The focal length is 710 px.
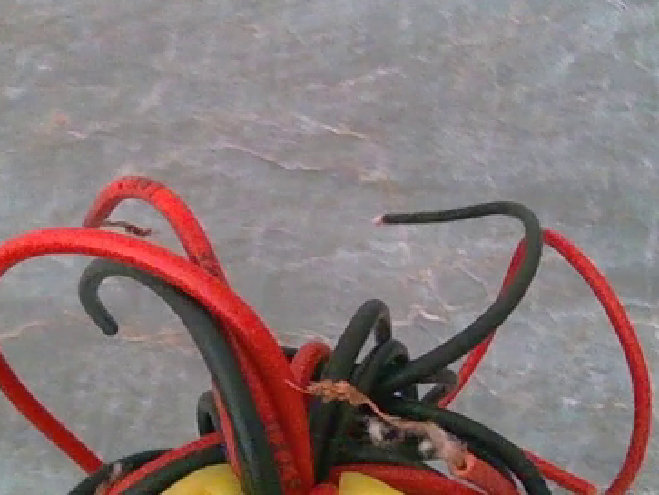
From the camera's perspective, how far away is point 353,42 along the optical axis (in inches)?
13.59

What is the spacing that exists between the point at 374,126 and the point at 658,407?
0.16m

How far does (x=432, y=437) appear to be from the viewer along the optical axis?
0.345ft

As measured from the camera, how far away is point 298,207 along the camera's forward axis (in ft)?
1.07

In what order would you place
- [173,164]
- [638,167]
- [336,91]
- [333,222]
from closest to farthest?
[638,167] → [333,222] → [336,91] → [173,164]

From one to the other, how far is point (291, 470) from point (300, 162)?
0.859 feet

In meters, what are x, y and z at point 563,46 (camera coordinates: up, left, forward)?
(0.083, -0.096, 0.294)

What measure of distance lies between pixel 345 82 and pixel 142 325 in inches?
6.04

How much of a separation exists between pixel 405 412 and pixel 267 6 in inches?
12.49

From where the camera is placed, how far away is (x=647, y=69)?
0.27 metres

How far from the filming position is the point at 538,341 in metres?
0.26

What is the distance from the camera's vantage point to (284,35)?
1.207 ft

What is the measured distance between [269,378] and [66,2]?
18.29 inches

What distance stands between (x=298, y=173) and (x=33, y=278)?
17.1 cm

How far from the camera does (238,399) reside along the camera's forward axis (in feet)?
0.25

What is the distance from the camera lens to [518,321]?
263 mm

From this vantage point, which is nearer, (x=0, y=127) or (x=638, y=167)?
(x=638, y=167)

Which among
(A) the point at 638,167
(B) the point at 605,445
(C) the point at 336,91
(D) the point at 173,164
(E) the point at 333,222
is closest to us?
(B) the point at 605,445

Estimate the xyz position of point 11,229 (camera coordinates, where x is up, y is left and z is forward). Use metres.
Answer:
(0.011, 0.189, 0.416)

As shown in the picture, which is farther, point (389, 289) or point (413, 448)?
point (389, 289)

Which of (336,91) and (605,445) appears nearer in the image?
(605,445)

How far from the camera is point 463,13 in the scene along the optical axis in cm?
32.1

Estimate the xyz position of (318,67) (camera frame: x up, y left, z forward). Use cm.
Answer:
(8.8, 0.6, 34.9)
